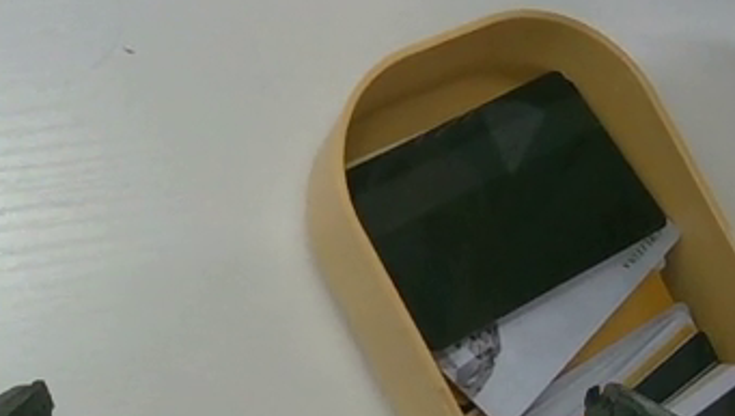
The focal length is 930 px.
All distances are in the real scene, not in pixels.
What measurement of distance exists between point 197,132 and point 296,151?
0.097ft

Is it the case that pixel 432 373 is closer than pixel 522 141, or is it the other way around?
pixel 432 373

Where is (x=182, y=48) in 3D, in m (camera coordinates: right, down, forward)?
(-0.055, -0.046, 0.278)

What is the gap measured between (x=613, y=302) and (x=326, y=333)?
81 mm

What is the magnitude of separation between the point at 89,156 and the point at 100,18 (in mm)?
43

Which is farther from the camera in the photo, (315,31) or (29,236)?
(315,31)

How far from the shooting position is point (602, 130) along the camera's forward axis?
0.281 metres

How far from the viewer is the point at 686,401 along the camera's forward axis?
0.853 feet

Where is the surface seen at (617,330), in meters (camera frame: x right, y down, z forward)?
(0.071, 0.035, 0.266)

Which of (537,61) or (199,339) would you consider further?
(537,61)

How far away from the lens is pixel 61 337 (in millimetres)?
241

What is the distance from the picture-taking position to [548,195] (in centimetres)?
26.7

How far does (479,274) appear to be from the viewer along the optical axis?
253mm

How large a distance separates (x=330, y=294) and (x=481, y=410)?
56 mm

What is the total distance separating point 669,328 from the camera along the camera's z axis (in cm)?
27.0

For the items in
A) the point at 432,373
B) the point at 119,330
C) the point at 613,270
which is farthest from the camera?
the point at 613,270

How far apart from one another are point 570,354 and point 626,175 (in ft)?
0.189

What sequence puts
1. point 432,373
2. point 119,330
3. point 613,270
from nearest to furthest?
point 432,373
point 119,330
point 613,270

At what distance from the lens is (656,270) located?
10.82 inches

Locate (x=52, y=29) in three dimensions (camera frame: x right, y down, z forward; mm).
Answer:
(-90, -51, 267)

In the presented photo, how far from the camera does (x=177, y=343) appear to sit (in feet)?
0.820

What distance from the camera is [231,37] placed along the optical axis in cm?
28.4

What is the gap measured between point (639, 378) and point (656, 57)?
4.90 inches
